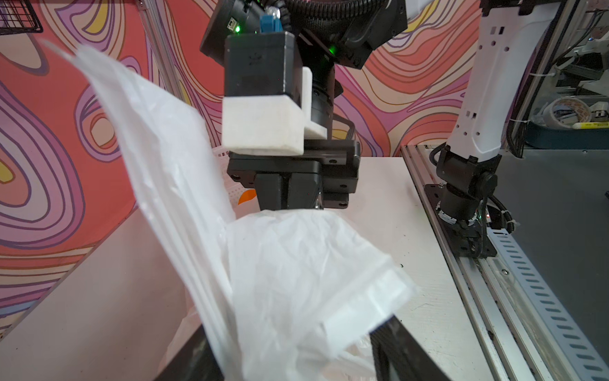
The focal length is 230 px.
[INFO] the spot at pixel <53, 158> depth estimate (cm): 45
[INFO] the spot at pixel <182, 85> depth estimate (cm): 74
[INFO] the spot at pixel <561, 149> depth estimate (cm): 66
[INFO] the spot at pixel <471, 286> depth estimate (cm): 38
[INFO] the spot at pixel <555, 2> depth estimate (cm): 26
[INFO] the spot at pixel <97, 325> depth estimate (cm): 36
